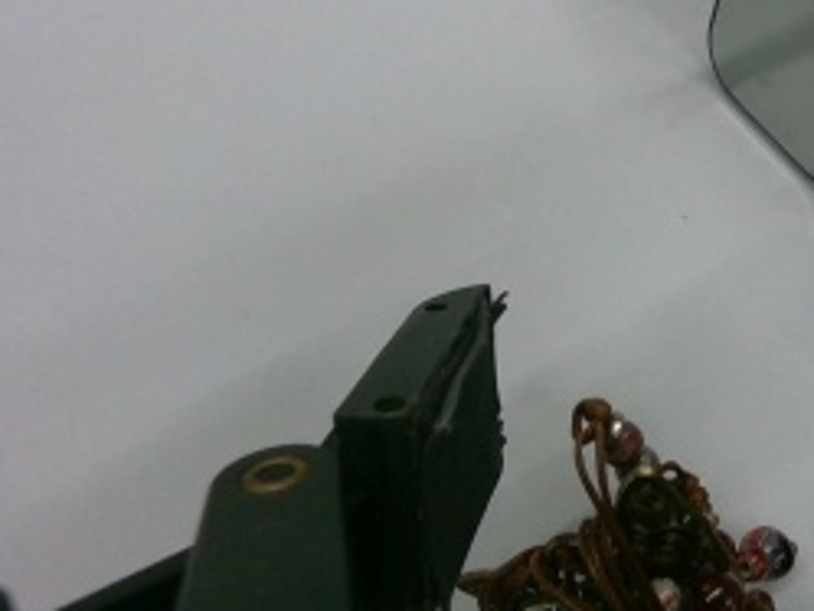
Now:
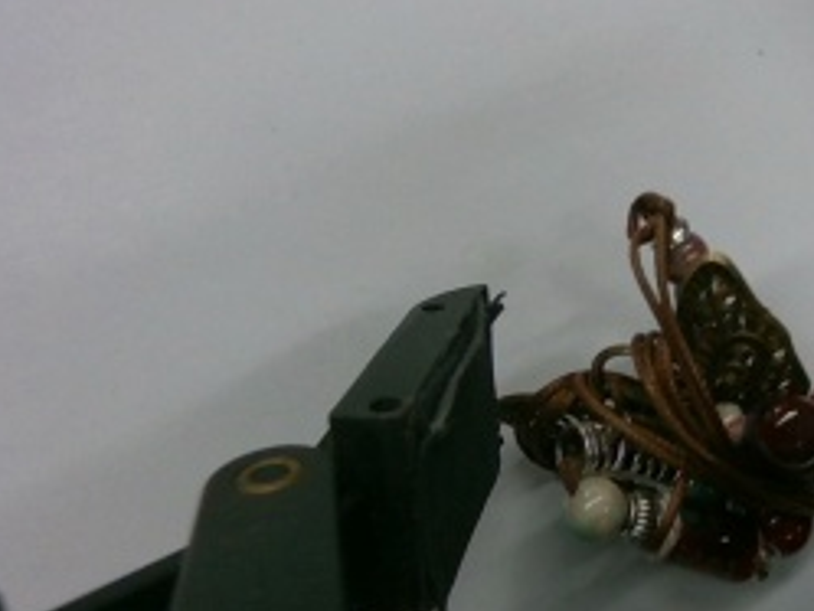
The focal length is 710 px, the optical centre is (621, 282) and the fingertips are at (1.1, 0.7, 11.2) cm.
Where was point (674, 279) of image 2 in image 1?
[614, 464]
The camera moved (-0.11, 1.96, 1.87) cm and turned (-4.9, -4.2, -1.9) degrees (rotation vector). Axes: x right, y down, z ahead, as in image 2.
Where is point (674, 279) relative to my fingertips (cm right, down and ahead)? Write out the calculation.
Same point in image 1: (614, 464)
Lens distortion: small
With the camera's turn undone = (614, 464) rotated by (4.9, 4.2, 1.9) degrees = (661, 401)
Shift in y = 401 − 279 = 122 px
Pixels from centre = 401 − 282 = 119 px
Depth = (focal length × move down − pixels from centre × move ahead) ÷ shift = (710 × 1.96 − 119 × 1.87) ÷ 122 = (1391.6 − 222.53) ÷ 122 = 1169.07 ÷ 122 = 9.6 cm
Right of the camera = (x − centre x) × depth ÷ focal length = (674 − 621) × 9.6 ÷ 710 = 0.7 cm
Down from the camera = (y − centre y) × depth ÷ focal length = (279 − 282) × 9.6 ÷ 710 = 0.0 cm
Offset = (right, down, depth) − fingertips = (0.7, 0.0, 9.6) − (1.1, 0.7, 11.2) = (-0.4, -0.7, -1.6) cm
Between the fingers? maybe
